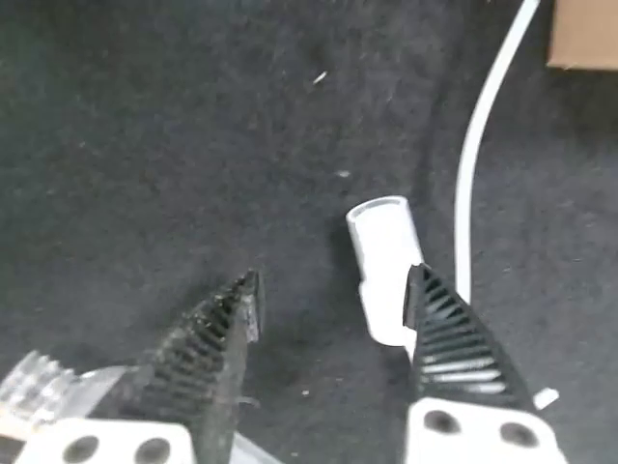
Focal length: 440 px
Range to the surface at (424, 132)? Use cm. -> 13.6
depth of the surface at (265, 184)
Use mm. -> 133
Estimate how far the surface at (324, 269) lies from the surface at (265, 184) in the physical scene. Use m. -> 0.035
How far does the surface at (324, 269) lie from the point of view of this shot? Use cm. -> 14.5
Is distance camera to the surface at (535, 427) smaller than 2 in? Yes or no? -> no
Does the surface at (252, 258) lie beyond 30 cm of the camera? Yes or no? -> no
